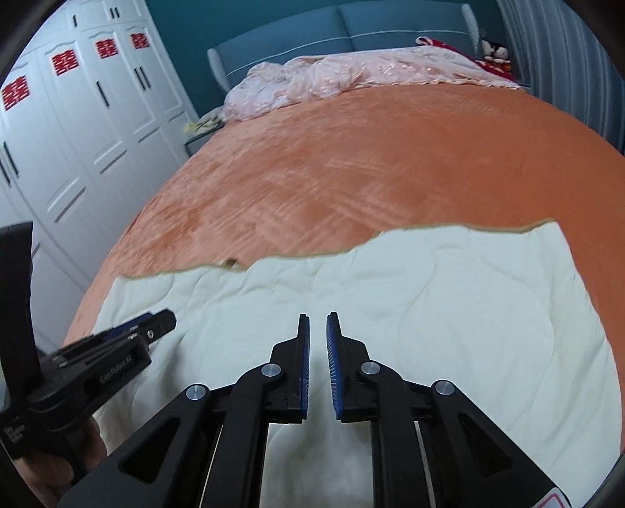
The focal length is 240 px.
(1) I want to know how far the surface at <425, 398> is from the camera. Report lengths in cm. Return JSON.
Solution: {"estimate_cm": 6.5}
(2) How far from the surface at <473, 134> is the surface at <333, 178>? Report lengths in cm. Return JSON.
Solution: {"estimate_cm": 31.8}
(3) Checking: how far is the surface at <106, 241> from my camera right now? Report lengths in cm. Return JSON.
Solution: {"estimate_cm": 94.7}
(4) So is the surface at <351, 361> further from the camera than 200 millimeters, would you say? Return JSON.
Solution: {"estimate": false}
